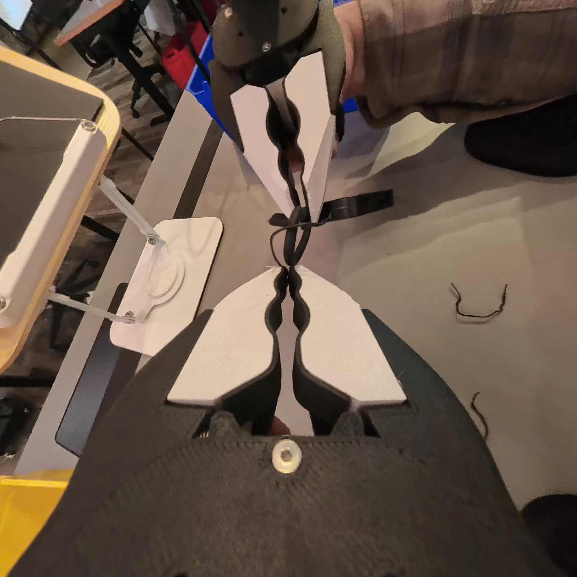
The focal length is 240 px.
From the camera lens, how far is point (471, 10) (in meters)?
0.184

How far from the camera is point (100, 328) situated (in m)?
0.412

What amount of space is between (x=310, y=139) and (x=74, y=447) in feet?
1.602

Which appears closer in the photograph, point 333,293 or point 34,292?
point 333,293

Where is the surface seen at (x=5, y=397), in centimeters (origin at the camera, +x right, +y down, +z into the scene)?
(-191.5, 73.8, 163.6)

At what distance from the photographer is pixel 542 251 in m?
0.214

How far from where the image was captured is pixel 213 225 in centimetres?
38.6

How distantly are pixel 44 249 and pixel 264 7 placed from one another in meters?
0.251

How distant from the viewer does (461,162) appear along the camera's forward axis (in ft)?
0.888

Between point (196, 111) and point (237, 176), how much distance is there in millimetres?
270

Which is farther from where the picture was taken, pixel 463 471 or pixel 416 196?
pixel 416 196

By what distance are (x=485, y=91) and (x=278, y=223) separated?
0.767 ft

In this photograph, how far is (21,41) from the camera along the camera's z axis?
311.1 centimetres

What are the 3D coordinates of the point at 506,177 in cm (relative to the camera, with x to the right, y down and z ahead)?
(22.2, -11.4, 24.7)

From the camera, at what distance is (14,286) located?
192 millimetres

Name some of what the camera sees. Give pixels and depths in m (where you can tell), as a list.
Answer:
- thin black twist tie (272, 242)
- raised board (47, 187): 0.230 m
- black switch (359, 204): 0.158 m

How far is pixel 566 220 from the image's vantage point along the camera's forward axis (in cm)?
21.5

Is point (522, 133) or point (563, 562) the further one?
point (522, 133)
